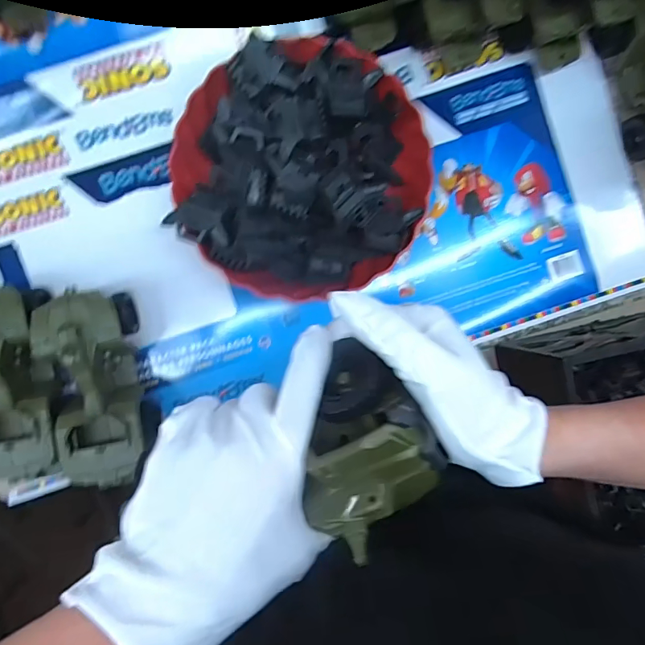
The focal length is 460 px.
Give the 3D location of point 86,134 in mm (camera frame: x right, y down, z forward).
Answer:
(-243, -193, 472)

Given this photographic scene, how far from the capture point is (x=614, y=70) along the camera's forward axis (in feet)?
1.560

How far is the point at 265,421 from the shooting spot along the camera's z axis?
0.711 feet

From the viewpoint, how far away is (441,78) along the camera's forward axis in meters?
0.479

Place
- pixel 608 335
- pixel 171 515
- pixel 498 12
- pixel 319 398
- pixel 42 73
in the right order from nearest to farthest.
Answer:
1. pixel 171 515
2. pixel 319 398
3. pixel 498 12
4. pixel 42 73
5. pixel 608 335

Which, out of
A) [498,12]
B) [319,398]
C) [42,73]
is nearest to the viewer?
[319,398]

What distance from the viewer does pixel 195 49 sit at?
47.3 cm

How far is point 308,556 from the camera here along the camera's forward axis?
230 mm

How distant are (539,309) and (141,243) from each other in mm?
432

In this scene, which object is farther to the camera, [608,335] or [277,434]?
[608,335]

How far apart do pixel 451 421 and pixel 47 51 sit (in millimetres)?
540

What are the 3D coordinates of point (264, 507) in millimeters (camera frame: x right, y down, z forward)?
(-25, 80, 198)

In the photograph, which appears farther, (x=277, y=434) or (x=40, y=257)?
(x=40, y=257)

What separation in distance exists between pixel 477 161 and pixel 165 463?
1.419ft

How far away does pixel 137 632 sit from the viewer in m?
0.184

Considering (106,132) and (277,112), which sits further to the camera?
(106,132)

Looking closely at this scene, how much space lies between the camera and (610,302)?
0.500m

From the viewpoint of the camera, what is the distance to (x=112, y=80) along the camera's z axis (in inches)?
18.50

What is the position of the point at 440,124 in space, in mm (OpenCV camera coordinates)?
(126, -212, 491)

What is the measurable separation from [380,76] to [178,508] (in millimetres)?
407

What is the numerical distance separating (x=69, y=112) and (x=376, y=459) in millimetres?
479

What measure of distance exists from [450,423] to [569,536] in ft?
0.285

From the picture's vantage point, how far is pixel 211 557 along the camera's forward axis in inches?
7.64
